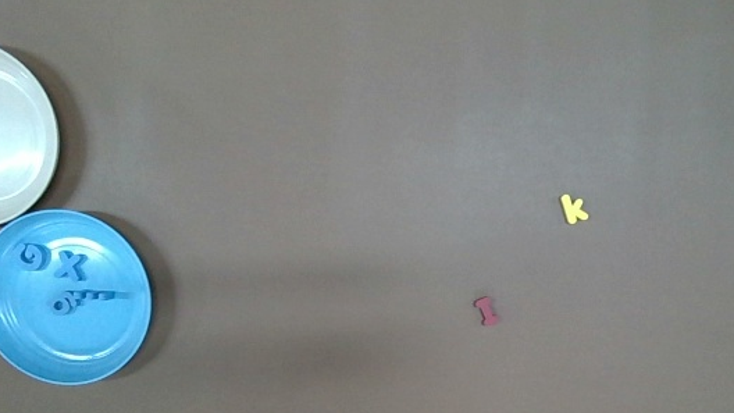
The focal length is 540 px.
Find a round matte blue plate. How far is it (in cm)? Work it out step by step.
Location: (61, 285)
Endpoints: (63, 210), (63, 384)
Span in pixels = 384 - 210 = 174 px
True span ≈ 19.9 cm
Distance from the camera = focal length · true span / span in pixels = 540 · 19.9 / 174 = 61.8 cm
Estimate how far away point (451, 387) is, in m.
0.625
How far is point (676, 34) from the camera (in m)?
0.571
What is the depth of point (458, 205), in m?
0.598
